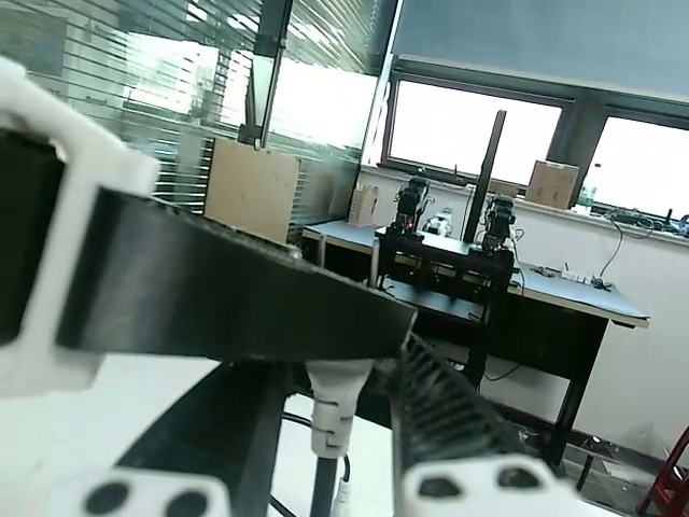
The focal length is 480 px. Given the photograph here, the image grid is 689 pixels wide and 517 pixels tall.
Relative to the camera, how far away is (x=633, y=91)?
5.975 feet

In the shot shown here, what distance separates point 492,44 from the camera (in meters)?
1.98

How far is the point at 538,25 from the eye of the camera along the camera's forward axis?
6.282 feet

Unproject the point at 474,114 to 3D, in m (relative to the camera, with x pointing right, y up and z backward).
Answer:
(0.530, 0.637, -2.151)

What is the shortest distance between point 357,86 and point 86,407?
134.8 centimetres

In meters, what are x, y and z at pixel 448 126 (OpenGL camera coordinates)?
(0.424, 0.596, -2.191)

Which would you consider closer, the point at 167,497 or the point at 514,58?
the point at 167,497

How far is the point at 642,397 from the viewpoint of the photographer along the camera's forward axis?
1904mm

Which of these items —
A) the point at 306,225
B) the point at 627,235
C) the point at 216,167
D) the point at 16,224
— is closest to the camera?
the point at 16,224

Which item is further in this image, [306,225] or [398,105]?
[398,105]

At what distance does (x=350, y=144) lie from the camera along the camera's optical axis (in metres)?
1.65

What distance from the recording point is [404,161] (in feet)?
7.35

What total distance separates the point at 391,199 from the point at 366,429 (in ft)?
5.26

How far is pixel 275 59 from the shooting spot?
1.16 meters

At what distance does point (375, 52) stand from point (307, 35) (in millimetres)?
426

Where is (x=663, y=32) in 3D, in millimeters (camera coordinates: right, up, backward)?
(1122, 820, -1755)

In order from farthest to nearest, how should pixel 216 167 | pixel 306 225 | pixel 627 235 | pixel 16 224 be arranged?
pixel 627 235 > pixel 306 225 > pixel 216 167 > pixel 16 224

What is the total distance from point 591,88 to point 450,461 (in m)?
2.13

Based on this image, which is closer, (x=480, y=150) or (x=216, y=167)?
(x=216, y=167)

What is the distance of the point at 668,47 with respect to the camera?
175.9cm

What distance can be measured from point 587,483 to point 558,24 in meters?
1.78

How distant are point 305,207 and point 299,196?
64 millimetres

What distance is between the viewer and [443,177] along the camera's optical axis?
2.20m
